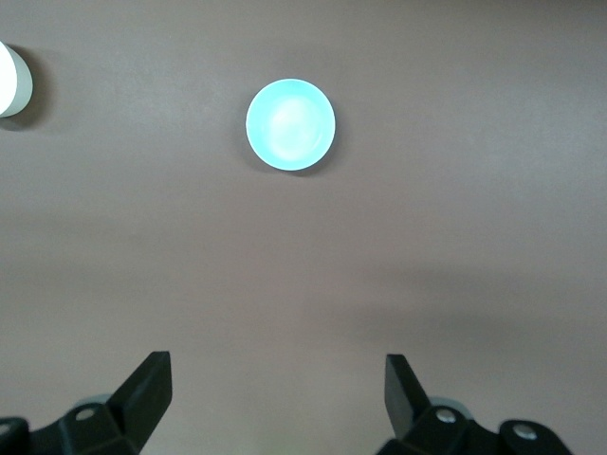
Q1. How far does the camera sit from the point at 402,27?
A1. 51.2 cm

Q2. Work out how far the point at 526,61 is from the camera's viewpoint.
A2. 51.7 cm

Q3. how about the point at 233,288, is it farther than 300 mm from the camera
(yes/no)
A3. yes

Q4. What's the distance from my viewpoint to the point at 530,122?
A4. 53.0 cm

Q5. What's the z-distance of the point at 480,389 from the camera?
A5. 59.8 cm

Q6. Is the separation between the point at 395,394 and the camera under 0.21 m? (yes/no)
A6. yes

